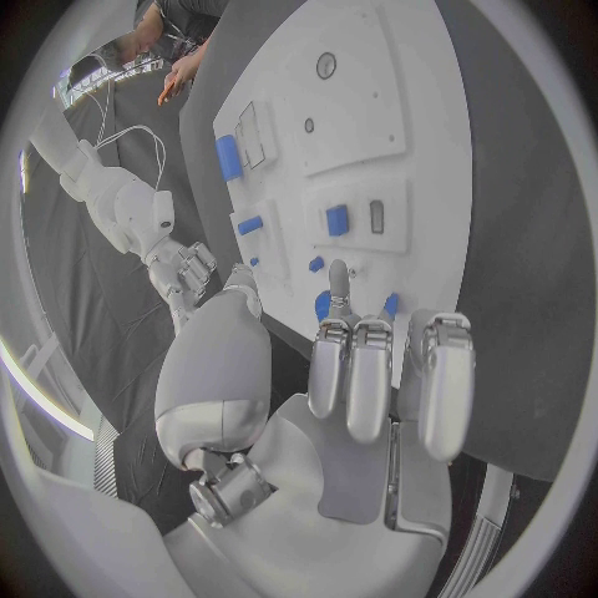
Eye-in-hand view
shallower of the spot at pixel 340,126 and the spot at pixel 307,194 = the spot at pixel 340,126
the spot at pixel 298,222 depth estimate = 0.22 meters
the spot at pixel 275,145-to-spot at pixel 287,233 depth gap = 0.06 meters
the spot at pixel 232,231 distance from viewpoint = 0.39 meters
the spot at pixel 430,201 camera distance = 0.10 meters
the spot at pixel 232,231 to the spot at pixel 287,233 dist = 0.22 meters
